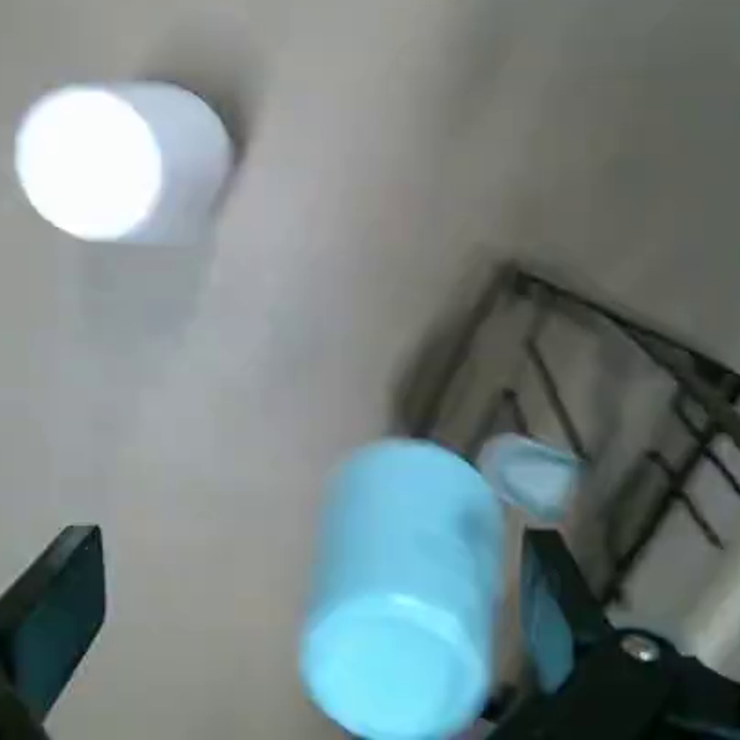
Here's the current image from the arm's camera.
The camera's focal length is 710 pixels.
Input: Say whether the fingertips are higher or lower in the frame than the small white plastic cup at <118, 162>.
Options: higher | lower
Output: lower
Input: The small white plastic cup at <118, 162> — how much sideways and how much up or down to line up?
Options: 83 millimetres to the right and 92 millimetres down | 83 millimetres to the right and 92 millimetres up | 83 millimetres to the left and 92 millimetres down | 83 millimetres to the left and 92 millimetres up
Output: 83 millimetres to the left and 92 millimetres up
